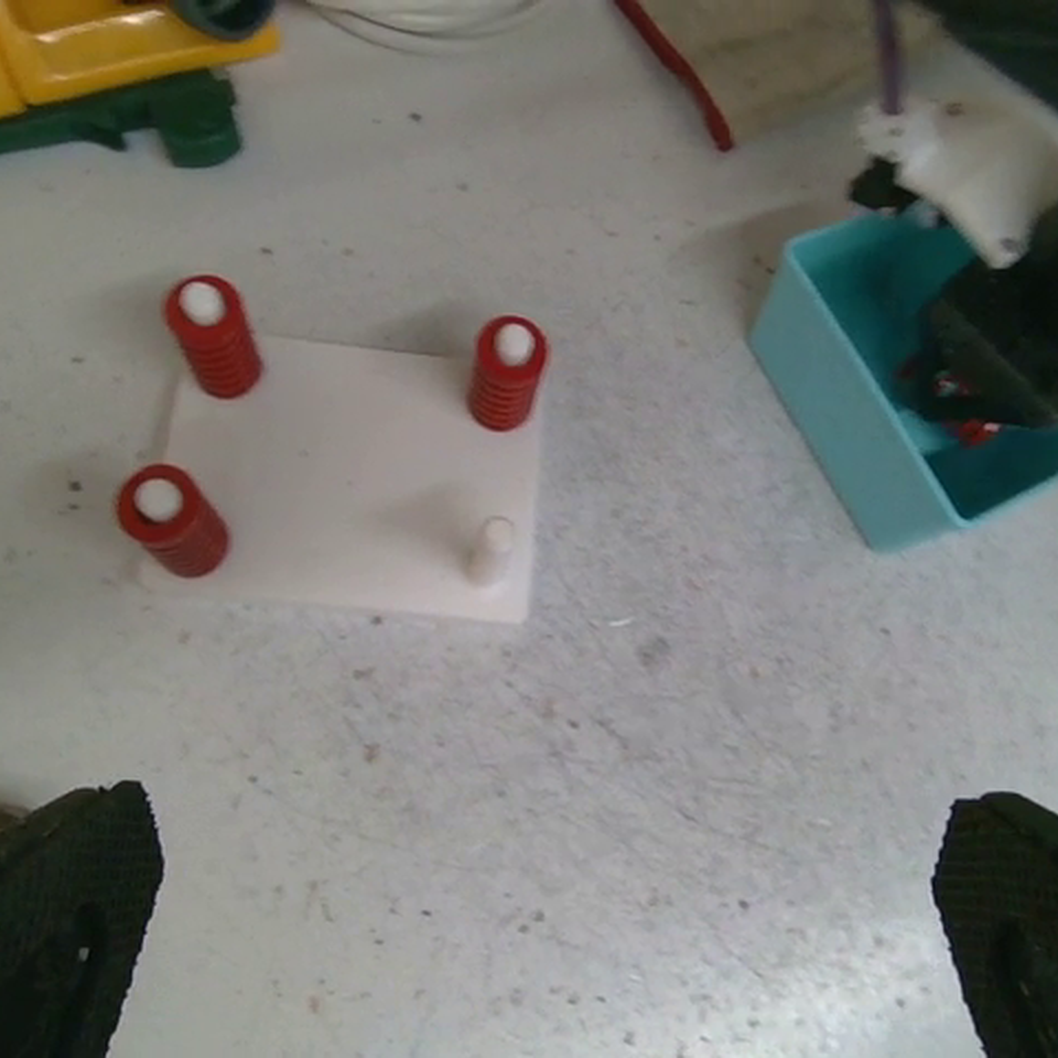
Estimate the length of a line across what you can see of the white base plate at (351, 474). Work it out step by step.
Actual size ≈ 15.7 cm
Opposite edges: (166, 461), (535, 492)
Apparent size = √((535 − 166)² + (492 − 461)²) = 370 px
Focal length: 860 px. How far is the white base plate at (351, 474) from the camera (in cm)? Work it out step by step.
Distance from the camera = focal length × actual size / apparent size = 860 × 15.7 / 370 = 36.5 cm
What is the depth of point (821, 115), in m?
0.49
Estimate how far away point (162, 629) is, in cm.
35.2
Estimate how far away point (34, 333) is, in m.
0.38
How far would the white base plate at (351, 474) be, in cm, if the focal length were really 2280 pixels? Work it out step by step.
Distance from the camera = focal length × actual size / apparent size = 2280 × 15.7 / 370 = 96.7 cm
